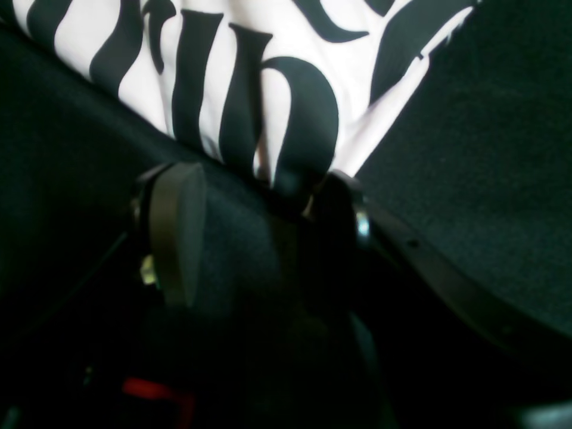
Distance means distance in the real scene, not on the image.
need distance the spot at pixel 230,249 to the spot at pixel 341,78
Round it.
3 in
Quick one: depth of the spot at pixel 230,249? Round it.
5 in
How far into the scene is the spot at pixel 341,78, counting from the camera? Round it.
5 in
depth of the spot at pixel 341,29
Round it.
5 in
Checking: how far is the spot at pixel 536,59 from my camera right now? Round it.
5 in
Now determine: the spot at pixel 311,108 or the spot at pixel 95,56, which is farther from the camera?
The spot at pixel 95,56
